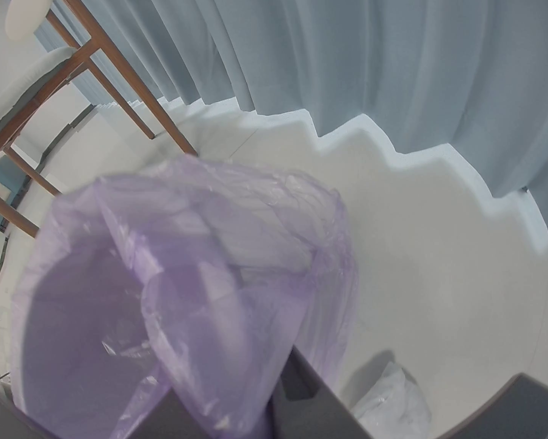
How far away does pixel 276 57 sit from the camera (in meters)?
0.374

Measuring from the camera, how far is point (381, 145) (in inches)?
16.18

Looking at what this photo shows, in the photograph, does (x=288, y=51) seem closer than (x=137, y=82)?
No

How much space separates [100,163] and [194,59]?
2.380 feet

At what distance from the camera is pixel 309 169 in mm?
421

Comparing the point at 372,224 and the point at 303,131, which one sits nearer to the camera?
the point at 372,224

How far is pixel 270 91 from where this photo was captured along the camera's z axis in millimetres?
447

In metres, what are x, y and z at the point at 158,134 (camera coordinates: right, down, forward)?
(-0.466, -0.357, 0.680)

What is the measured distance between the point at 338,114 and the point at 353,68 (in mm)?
102

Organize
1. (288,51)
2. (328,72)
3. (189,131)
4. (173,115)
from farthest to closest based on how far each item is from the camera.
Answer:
(173,115) → (189,131) → (288,51) → (328,72)

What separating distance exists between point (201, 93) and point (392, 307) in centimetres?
77.4

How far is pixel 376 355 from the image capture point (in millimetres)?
230

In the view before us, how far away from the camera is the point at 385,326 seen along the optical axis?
0.812ft

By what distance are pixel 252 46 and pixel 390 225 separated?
465 mm

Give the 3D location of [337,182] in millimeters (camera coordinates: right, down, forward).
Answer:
(129, -75, 389)

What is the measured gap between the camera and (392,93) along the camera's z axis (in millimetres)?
309

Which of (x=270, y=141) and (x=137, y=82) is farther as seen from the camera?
(x=270, y=141)

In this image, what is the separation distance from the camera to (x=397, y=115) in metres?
0.321

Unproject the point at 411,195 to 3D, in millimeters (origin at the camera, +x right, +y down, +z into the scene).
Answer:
(267, -46, 339)

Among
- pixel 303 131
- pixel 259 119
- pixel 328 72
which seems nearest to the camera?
pixel 328 72

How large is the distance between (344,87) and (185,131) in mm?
544

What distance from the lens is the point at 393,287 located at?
10.74 inches

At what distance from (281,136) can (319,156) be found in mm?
131
